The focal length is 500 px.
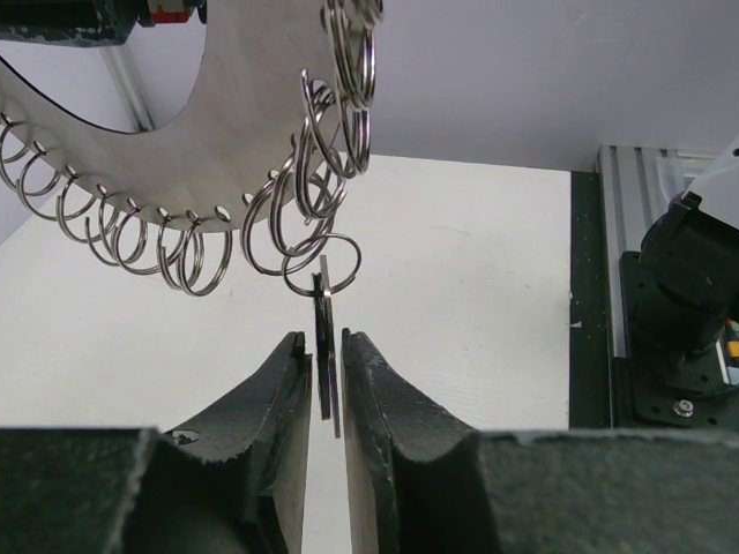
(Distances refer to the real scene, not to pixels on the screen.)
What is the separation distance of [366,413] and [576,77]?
0.669 metres

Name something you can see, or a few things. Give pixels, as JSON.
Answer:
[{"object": "keyring", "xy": [199, 256]}]

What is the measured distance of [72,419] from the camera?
447mm

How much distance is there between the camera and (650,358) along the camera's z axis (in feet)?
1.475

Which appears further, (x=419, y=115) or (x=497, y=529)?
(x=419, y=115)

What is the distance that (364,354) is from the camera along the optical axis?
4.58 inches

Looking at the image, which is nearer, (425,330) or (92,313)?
(425,330)

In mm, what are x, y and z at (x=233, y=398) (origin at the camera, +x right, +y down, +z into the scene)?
(-25, 22, 90)

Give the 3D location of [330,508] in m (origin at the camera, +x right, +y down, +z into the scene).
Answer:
(-0.030, 0.179, 0.384)

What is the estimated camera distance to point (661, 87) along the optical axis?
2.050 feet

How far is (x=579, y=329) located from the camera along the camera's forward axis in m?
0.486

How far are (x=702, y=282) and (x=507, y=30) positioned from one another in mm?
388

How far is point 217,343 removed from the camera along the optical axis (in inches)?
19.61

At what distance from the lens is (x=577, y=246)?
1.839 ft

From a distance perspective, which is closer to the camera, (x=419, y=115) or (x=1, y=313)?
(x=1, y=313)

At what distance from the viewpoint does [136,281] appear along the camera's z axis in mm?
567

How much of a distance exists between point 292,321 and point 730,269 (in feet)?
1.205

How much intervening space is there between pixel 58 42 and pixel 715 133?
0.750 meters
